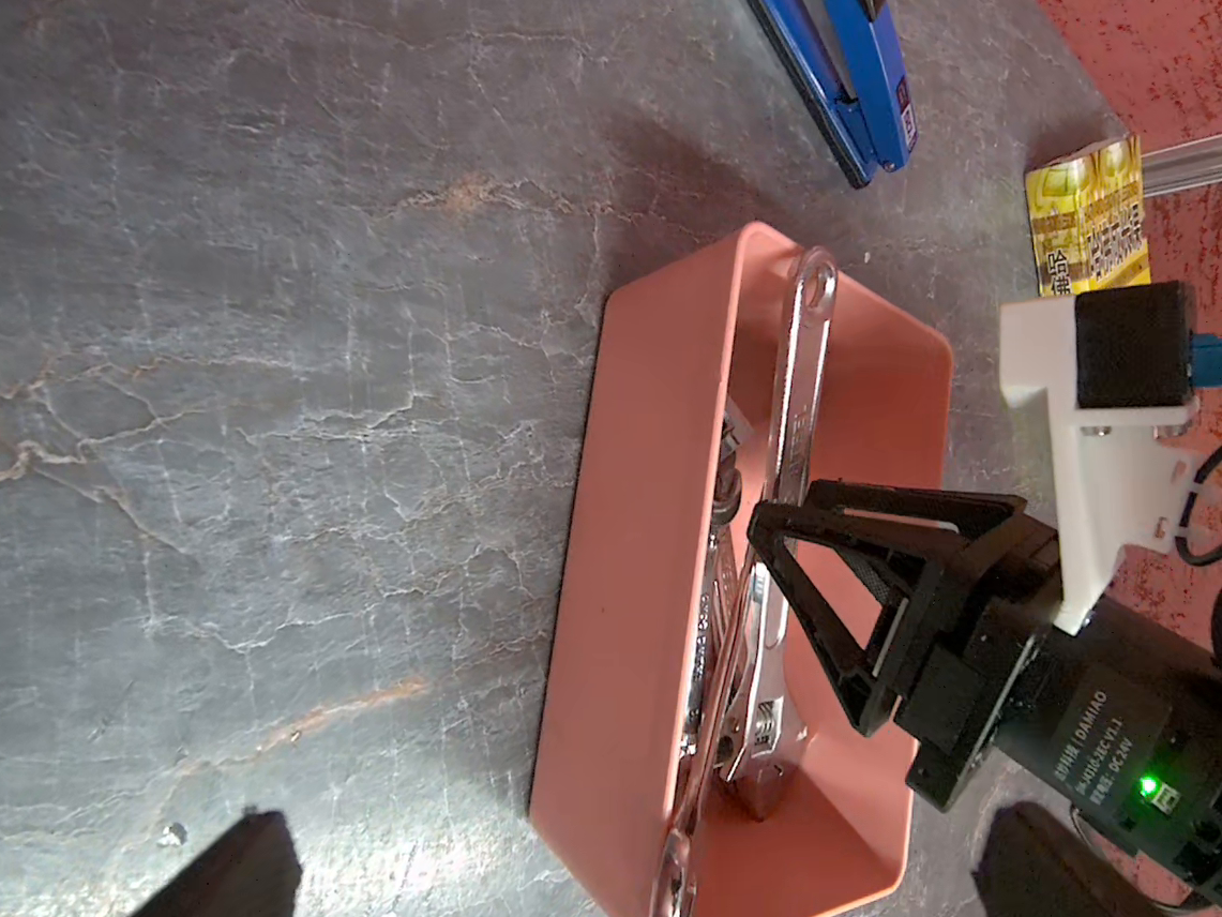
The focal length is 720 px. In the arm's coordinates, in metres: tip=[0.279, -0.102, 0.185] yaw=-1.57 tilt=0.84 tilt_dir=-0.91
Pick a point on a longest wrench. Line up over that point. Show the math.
Longest wrench: at (800, 397)
Going straight down, the gripper lands at: (271, 610)
Offset right in the picture: about 0.168 m
Offset up in the picture: about 0.065 m
Picture right, in the arm's axes = (cos(yaw), sin(yaw)) = (cos(-1.57), sin(-1.57)) = (0.001, -1.000)
Picture up, in the arm's axes = (-sin(yaw), cos(yaw)) = (1.000, 0.001)
Move = offset right * picture right + offset up * picture up = 0.168 * (0.001, -1.000) + 0.065 * (1.000, 0.001) = (0.065, -0.168) m
New position = tip + move = (0.279, -0.102) + (0.065, -0.168) = (0.344, -0.270) m
Length of the move = sqrt(0.065^2 + (-0.168)^2) = 0.180 m
Lined up to begin with (within 0.02 m)? 0.180 >= 0.02, so no
